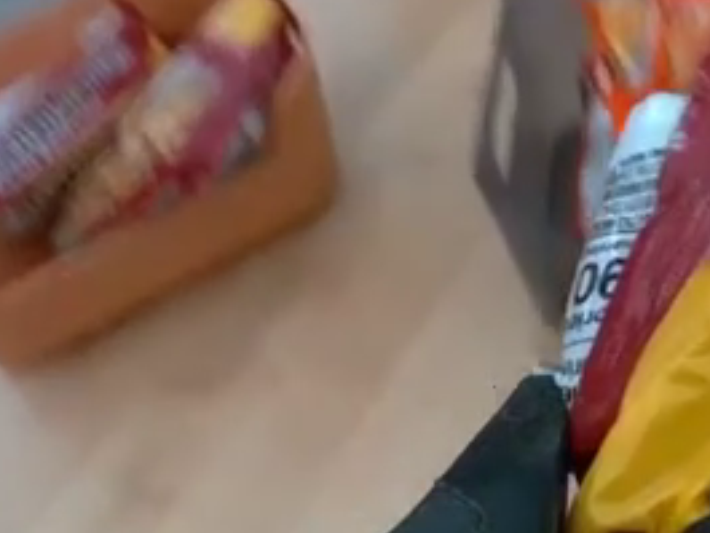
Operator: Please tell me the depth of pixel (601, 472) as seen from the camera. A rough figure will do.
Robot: Maybe 8 cm.
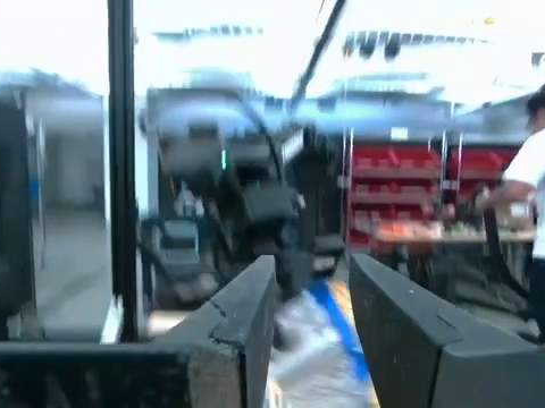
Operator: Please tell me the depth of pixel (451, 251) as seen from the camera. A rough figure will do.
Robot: Maybe 310 cm.
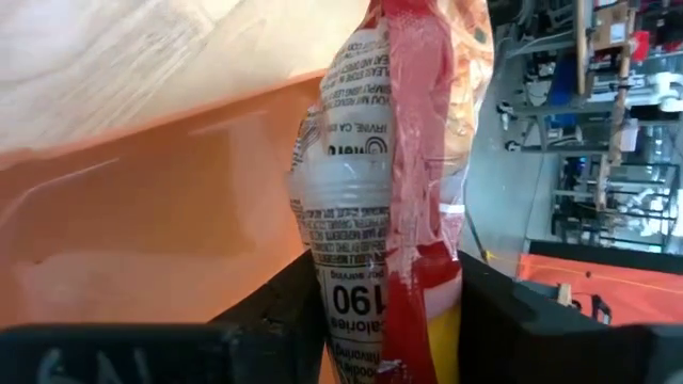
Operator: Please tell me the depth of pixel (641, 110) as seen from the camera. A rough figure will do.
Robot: Maybe 324 cm.
